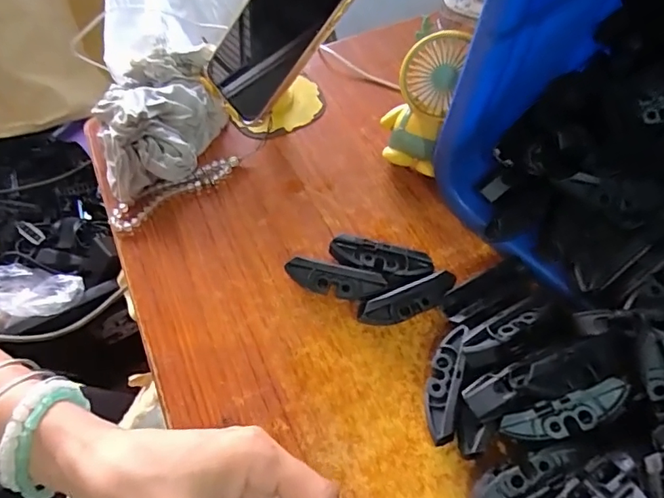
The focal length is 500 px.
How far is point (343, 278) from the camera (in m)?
0.340
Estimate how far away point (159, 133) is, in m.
0.406
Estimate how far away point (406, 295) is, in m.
0.331
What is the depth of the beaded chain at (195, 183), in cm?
41.2
